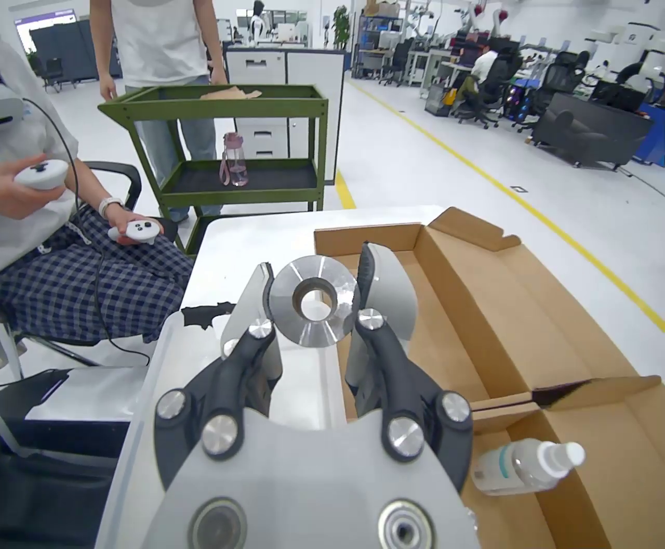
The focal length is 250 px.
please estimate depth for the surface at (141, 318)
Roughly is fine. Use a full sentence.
The surface at (141, 318) has a depth from the camera of 51 centimeters.
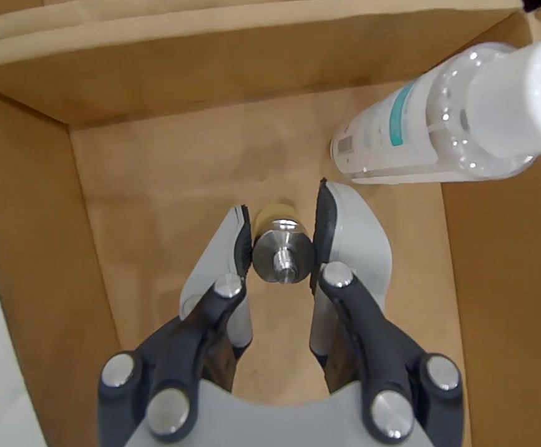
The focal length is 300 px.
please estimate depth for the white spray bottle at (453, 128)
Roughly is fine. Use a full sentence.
The white spray bottle at (453, 128) has a depth from the camera of 8 centimeters.
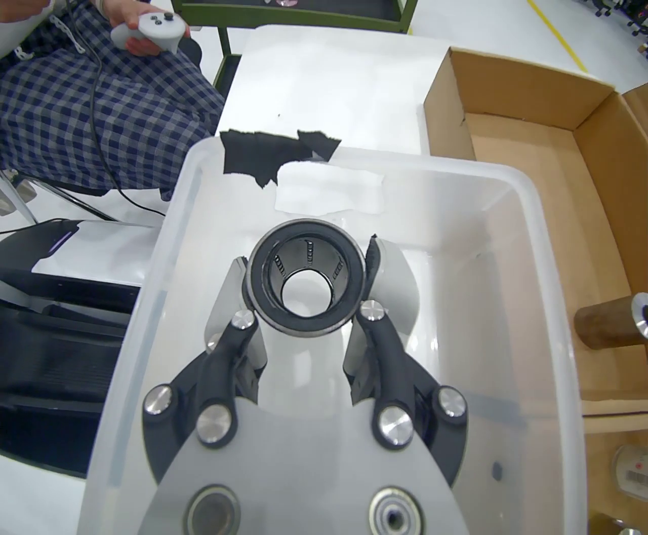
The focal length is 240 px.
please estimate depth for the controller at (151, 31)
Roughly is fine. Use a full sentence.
The controller at (151, 31) has a depth from the camera of 32 centimeters.
